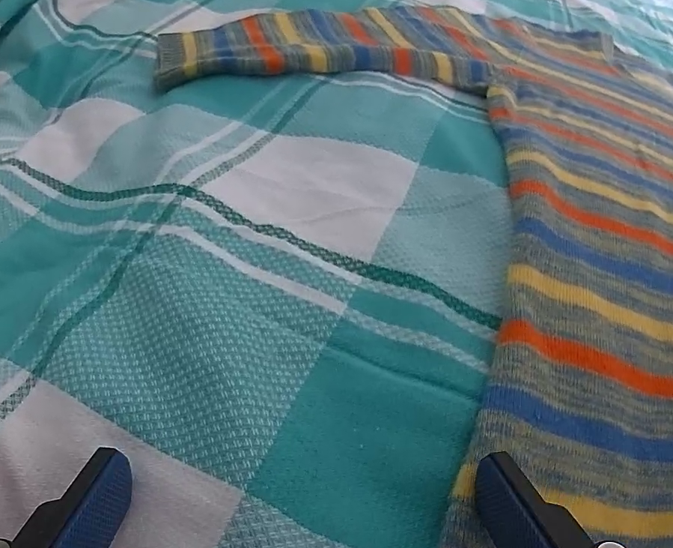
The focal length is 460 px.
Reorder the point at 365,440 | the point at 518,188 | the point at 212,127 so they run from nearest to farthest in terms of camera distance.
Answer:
the point at 365,440, the point at 518,188, the point at 212,127

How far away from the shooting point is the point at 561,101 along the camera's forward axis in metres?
0.277

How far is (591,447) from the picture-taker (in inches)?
4.82

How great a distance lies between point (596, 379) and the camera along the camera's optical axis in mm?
139

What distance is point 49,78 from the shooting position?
0.298m

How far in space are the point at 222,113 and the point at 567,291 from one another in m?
0.200

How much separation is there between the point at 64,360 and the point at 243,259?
0.072 metres

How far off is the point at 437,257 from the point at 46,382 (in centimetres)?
14.4

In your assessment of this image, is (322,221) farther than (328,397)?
Yes

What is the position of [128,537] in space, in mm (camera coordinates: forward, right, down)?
(93, -52, 65)

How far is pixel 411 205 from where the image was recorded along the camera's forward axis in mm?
196

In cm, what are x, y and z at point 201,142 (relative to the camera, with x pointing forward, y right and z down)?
(22.4, -6.8, -6.9)

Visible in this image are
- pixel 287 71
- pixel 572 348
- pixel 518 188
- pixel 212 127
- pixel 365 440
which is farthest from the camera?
pixel 287 71

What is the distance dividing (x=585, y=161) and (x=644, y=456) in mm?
164

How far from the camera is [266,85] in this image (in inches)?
10.69

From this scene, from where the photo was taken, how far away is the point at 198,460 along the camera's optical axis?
10.8 centimetres

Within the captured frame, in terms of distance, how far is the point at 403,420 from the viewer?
12.8cm

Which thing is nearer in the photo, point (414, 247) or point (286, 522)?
point (286, 522)

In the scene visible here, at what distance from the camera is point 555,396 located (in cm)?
13.4

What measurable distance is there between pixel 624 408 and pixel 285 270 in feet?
0.427

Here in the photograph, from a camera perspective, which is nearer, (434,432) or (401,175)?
(434,432)

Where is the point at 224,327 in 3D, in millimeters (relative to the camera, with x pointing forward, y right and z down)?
(142, -35, 16)

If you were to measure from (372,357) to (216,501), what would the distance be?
0.065 m
